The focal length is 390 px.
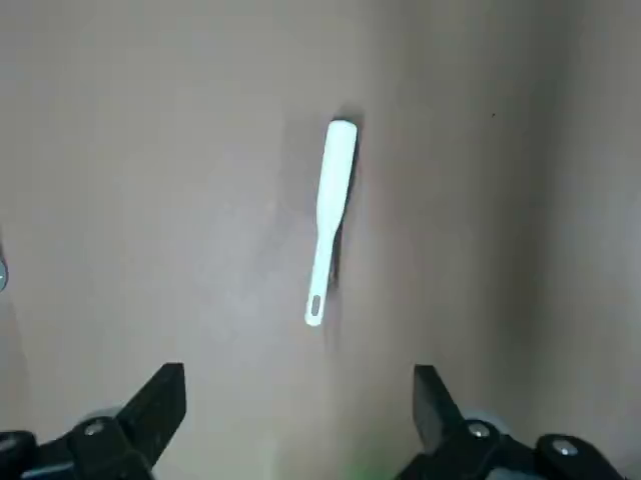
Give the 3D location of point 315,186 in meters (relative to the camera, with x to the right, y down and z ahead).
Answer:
(-0.009, -0.086, 0.569)

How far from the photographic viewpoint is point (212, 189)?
57.2cm

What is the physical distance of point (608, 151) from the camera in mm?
553

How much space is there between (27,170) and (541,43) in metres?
0.76

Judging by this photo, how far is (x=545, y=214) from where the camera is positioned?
1.874 ft

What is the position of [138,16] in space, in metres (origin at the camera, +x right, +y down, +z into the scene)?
(-0.252, -0.315, 0.528)

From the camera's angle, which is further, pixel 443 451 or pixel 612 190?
pixel 612 190

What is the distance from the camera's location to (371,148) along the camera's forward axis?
55.7cm

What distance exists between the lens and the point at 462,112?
1.790 ft

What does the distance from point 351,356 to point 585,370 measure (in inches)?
14.87

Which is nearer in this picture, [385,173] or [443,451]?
[443,451]

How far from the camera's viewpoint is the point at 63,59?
1.771ft

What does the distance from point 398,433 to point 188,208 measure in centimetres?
49.7

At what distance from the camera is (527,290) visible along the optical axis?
59.4 centimetres

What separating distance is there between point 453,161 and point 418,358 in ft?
1.02

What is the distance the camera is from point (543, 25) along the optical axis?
522 mm

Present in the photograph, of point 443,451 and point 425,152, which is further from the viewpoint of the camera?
point 425,152
